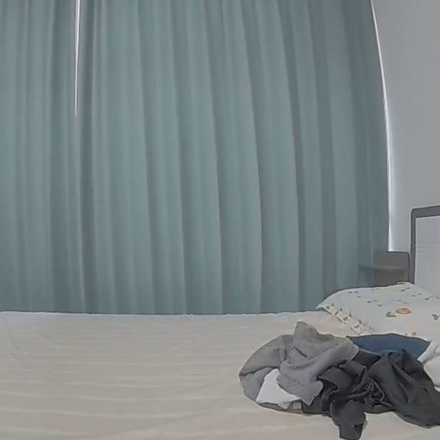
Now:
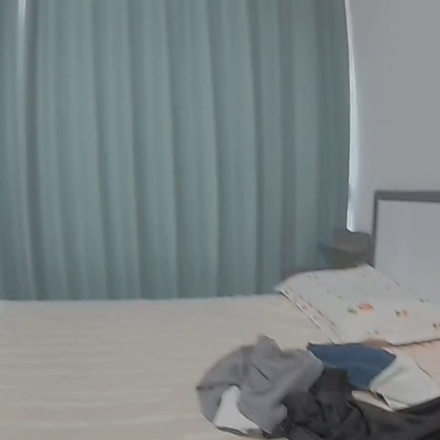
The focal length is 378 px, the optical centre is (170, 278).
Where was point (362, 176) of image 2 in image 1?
[400, 199]
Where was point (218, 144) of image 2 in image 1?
[261, 169]
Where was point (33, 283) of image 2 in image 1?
[84, 299]
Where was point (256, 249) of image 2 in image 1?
[298, 269]
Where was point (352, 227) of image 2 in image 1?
[392, 248]
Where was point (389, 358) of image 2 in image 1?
[423, 345]
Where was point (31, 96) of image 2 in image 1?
[86, 126]
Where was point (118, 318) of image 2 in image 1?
[165, 326]
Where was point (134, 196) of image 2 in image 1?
[181, 218]
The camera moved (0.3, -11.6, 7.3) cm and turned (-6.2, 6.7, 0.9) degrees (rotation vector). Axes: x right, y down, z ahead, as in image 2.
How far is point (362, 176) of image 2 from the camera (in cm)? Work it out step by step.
Match in image 1: (400, 199)
Lens distortion: too large to triangulate
Depth ~ 168.4 cm
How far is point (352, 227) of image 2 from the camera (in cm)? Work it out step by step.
Match in image 1: (392, 248)
Lens distortion: too large to triangulate
Depth ~ 183.1 cm
